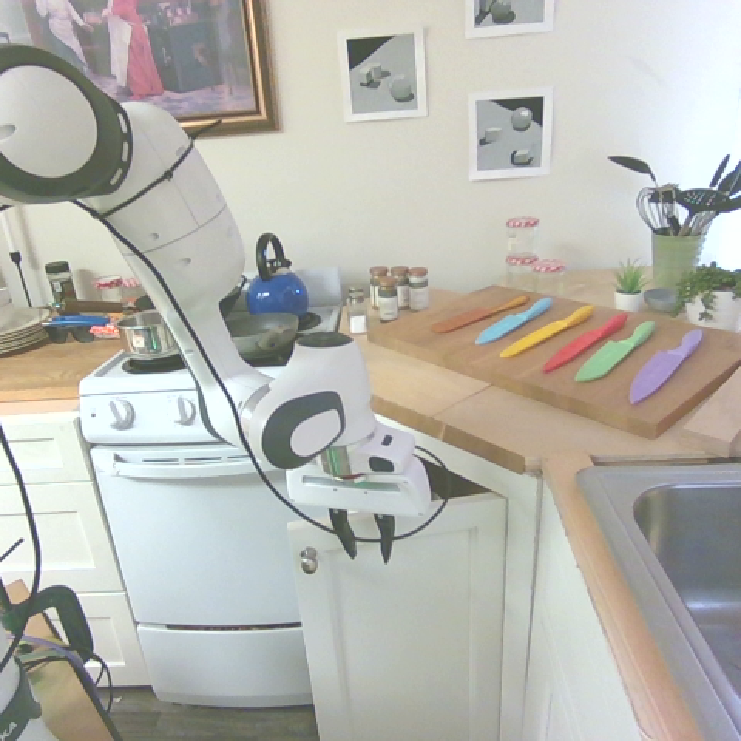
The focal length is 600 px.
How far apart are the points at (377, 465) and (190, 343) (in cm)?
27.0
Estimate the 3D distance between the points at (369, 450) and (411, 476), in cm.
6.2
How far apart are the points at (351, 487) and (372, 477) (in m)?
0.037
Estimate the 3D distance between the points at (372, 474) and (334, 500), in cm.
9.3
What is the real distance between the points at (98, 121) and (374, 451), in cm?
47.7
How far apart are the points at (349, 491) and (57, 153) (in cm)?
54.9
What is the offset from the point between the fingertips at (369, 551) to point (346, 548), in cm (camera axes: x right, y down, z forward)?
-3.4, -0.5, 0.0
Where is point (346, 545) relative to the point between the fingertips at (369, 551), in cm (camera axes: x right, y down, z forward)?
-3.4, -1.0, -0.4
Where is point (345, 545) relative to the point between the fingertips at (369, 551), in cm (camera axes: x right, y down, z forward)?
-3.6, -1.0, -0.2
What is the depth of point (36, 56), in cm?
38.7
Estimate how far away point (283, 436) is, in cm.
65.7
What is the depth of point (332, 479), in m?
0.816
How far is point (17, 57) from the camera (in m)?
0.380
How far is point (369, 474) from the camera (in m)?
0.769
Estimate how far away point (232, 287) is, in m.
0.586
